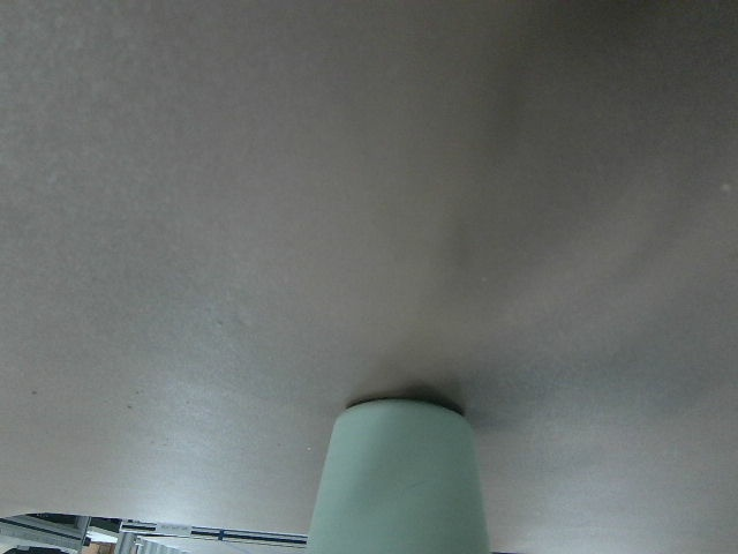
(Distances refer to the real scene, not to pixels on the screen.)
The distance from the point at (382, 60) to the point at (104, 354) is 6.3 inches.
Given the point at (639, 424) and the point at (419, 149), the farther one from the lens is the point at (639, 424).
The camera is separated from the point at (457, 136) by 3.6 inches.
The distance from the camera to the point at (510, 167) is 3.8 inches.
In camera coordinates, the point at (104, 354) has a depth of 7.6 inches.
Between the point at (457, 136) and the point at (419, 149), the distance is 0.3 inches.
